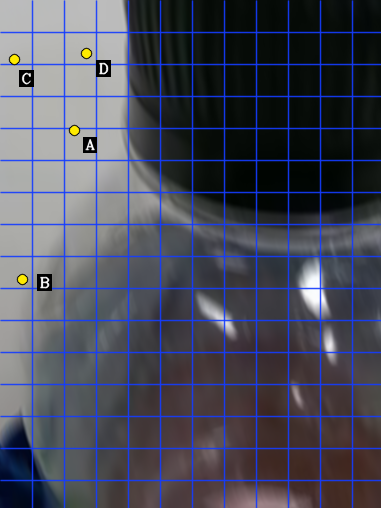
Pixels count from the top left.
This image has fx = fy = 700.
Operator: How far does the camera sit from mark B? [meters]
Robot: 0.209 meters
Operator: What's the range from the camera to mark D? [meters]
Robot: 0.184 meters
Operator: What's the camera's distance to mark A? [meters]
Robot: 0.193 meters
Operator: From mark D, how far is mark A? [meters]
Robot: 0.021 meters
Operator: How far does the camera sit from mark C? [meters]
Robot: 0.179 meters
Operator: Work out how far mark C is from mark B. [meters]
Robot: 0.064 meters
